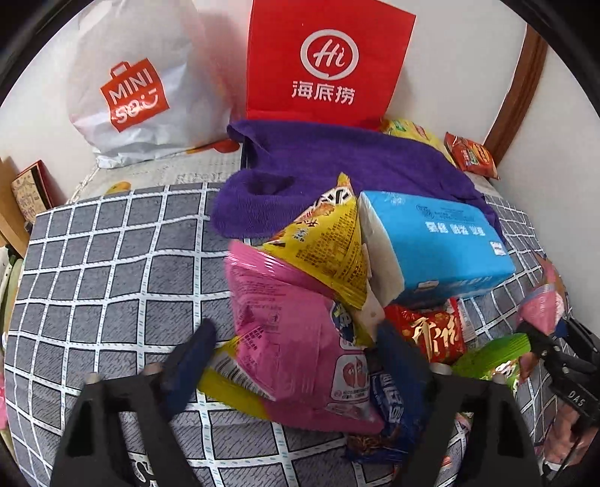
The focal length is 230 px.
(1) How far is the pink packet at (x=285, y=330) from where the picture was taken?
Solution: About 9 cm.
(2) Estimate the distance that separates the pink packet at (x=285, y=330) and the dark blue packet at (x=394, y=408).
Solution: Straight line: 8 cm.
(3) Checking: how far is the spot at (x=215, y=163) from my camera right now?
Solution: It's roughly 27 cm from the lens.
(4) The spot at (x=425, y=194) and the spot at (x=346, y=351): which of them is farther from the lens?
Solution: That's the spot at (x=425, y=194).
